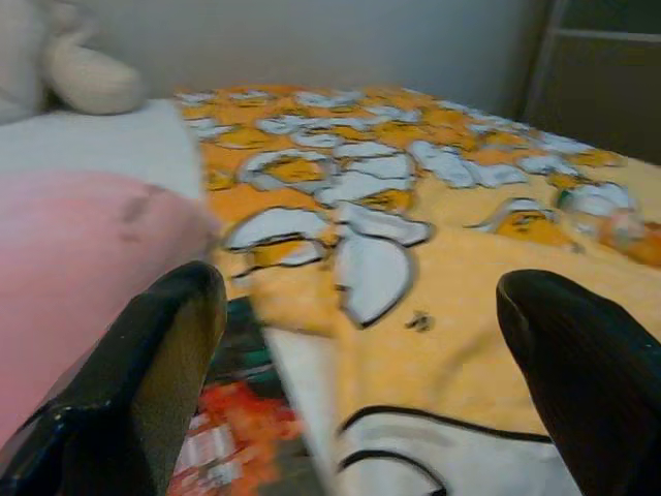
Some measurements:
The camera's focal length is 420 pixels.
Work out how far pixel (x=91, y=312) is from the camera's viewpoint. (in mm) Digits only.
265
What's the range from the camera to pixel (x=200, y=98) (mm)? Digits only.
1133
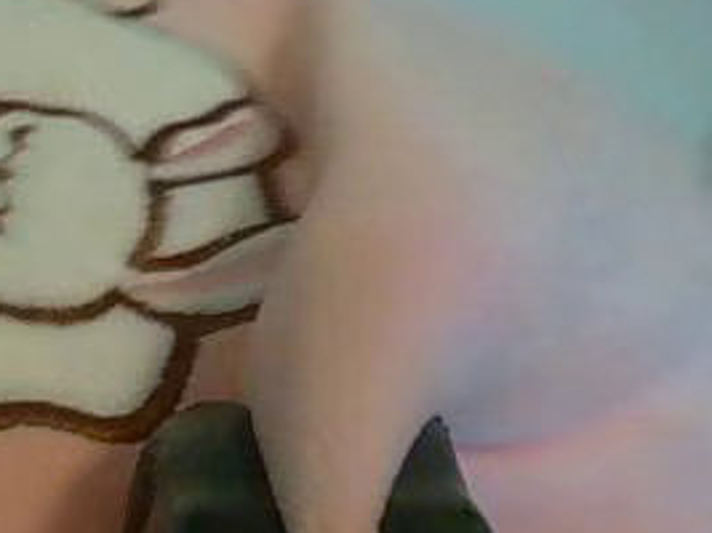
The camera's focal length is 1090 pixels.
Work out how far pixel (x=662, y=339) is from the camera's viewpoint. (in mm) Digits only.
133
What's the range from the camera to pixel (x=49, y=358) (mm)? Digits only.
108
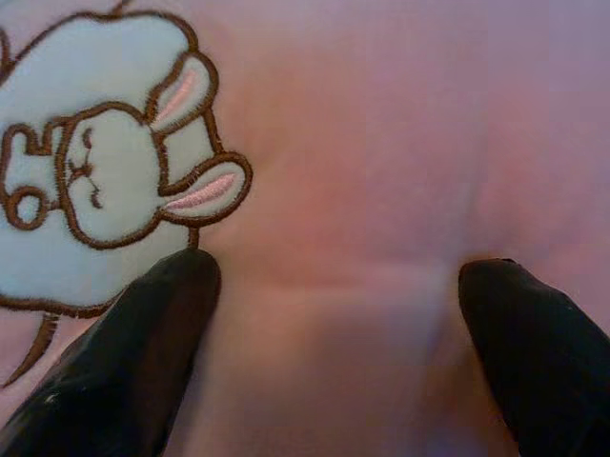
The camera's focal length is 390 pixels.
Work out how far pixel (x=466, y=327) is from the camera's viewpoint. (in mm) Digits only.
93
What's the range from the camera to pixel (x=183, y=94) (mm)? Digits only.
112
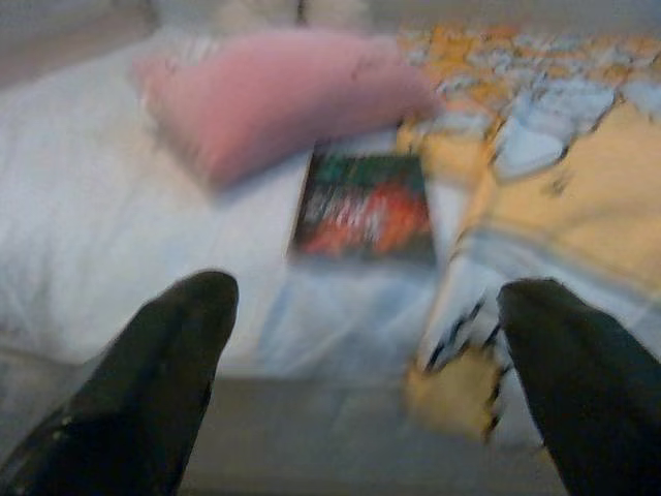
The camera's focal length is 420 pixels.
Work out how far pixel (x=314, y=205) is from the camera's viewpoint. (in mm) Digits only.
446
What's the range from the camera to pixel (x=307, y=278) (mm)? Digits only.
387
